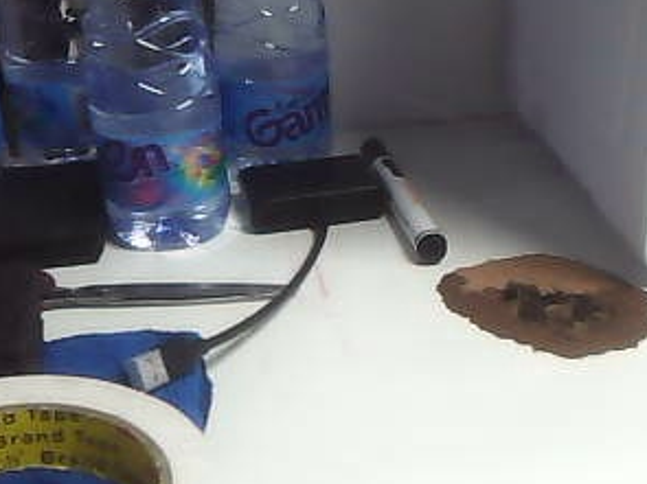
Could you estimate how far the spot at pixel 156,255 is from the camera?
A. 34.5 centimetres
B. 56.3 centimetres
B. 56.3 centimetres
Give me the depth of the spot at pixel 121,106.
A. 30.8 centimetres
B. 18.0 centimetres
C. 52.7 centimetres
C. 52.7 centimetres
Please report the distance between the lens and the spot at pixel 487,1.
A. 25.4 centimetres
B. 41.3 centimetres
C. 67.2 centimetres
C. 67.2 centimetres
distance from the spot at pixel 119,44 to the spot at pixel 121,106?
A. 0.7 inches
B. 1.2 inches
B. 1.2 inches
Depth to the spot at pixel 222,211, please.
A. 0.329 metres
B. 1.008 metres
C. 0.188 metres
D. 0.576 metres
D. 0.576 metres
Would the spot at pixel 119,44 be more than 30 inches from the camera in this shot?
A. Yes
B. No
B. No
